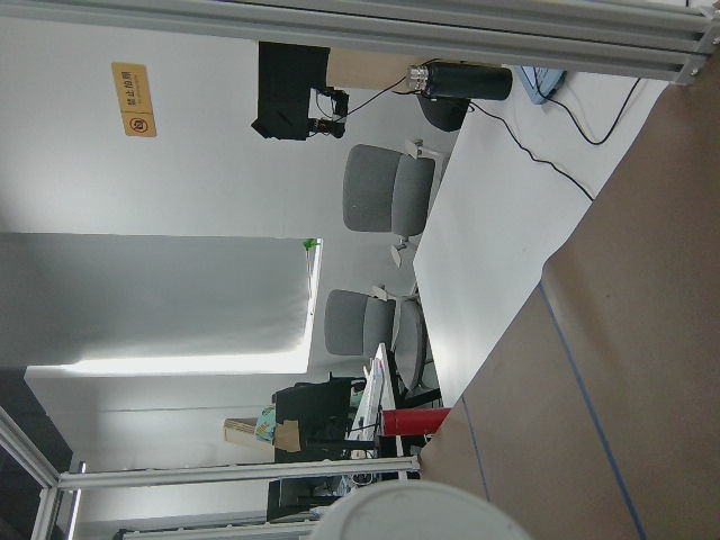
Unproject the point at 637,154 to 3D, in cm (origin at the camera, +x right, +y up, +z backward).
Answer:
(32.1, 13.2, -60.5)

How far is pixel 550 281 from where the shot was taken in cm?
78.0

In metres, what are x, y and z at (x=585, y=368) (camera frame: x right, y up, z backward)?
(0.302, -0.135, -0.700)

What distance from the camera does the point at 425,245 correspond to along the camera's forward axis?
1.713 m

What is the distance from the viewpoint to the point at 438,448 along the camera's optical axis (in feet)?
4.154

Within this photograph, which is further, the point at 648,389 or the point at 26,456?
the point at 26,456

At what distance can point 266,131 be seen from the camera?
126.9 cm

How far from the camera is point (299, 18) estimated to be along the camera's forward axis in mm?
425

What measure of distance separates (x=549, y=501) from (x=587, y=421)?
175mm

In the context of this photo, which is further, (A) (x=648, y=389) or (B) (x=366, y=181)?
(B) (x=366, y=181)

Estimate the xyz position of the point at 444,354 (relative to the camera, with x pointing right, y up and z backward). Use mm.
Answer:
(244, -254, -1522)

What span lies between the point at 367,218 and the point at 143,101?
1.257m

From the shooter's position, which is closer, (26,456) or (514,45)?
(514,45)

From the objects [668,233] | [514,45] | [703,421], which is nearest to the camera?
[514,45]

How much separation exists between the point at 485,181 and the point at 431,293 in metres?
0.484

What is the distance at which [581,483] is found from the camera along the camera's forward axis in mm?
707

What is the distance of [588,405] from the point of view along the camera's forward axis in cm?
69.2

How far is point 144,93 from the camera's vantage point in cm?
255.5

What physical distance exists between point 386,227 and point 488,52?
217.1 centimetres

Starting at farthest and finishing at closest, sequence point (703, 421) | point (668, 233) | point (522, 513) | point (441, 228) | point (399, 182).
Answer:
point (399, 182), point (441, 228), point (522, 513), point (668, 233), point (703, 421)

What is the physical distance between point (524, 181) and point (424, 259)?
0.682 m

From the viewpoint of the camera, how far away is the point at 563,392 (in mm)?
754

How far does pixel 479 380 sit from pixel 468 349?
1.058 ft
